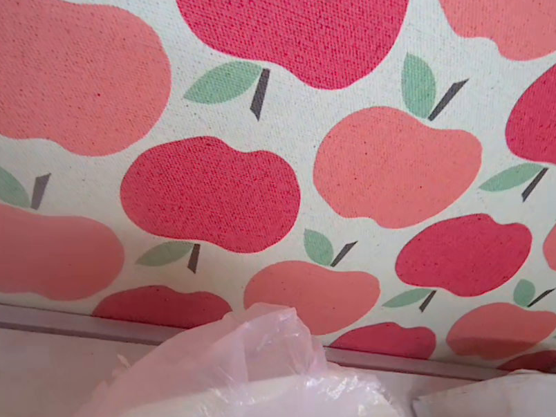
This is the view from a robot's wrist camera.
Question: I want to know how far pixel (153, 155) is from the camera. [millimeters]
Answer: 436 millimeters

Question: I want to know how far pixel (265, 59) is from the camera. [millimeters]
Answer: 398 millimeters

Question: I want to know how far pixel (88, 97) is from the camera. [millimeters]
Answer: 389 millimeters

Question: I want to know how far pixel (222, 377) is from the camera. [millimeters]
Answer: 245 millimeters

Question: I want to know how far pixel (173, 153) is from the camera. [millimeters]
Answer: 438 millimeters

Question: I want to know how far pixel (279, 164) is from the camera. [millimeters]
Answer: 466 millimeters

